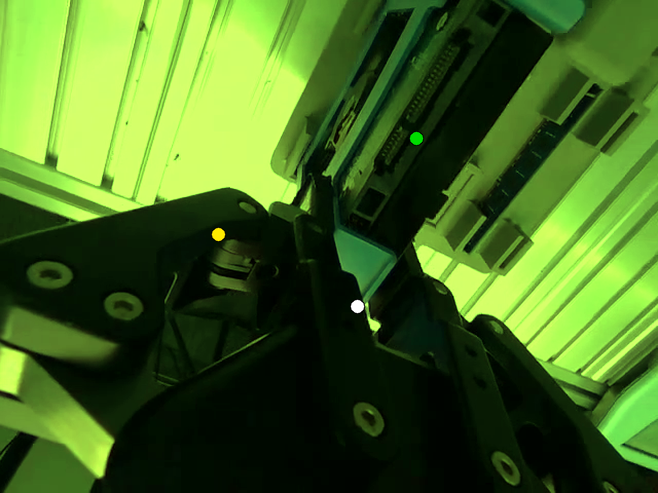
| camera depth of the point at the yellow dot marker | 0.096 m |
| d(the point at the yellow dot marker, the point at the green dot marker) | 0.057 m |
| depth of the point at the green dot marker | 0.108 m |
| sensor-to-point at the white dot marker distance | 0.088 m |
